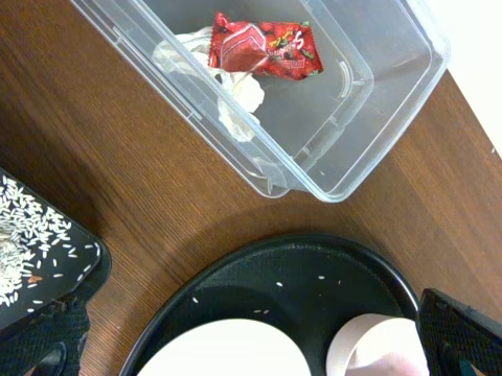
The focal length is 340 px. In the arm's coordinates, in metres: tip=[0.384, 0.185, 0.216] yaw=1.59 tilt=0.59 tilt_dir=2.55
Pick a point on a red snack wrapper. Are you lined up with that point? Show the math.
Red snack wrapper: at (265, 47)
Spot straight below the gripper: (164, 229)
Error right in the image ≈ 0.081 m
Error up in the image ≈ 0.166 m
Image right, in the arm's axes = (cos(yaw), sin(yaw)) = (cos(1.59), sin(1.59)) = (-0.019, 1.000)
Image up, in the arm's axes = (-sin(yaw), cos(yaw)) = (-1.000, -0.019)
Move = error right × image right + error up × image up = 0.081 × (-0.019, 1.000) + 0.166 × (-1.000, -0.019) = (-0.168, 0.078) m
New position = tip + move = (0.384, 0.185) + (-0.168, 0.078) = (0.216, 0.263) m
Distance to move = √((-0.168)² + 0.078²) = 0.185 m
Lined up (within 0.02 m)? 0.185 ≥ 0.02, so no
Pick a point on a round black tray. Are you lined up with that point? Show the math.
Round black tray: at (341, 282)
Spot straight below the gripper: (164, 229)
Error right in the image ≈ 0.190 m
Error up in the image ≈ -0.063 m
Image right, in the arm's axes = (cos(yaw), sin(yaw)) = (cos(1.59), sin(1.59)) = (-0.019, 1.000)
Image up, in the arm's axes = (-sin(yaw), cos(yaw)) = (-1.000, -0.019)
Move = error right × image right + error up × image up = 0.190 × (-0.019, 1.000) + (-0.063) × (-1.000, -0.019) = (0.059, 0.191) m
New position = tip + move = (0.384, 0.185) + (0.059, 0.191) = (0.443, 0.376) m
Distance to move = √(0.059² + 0.191²) = 0.200 m
Lined up (within 0.02 m)? 0.200 ≥ 0.02, so no
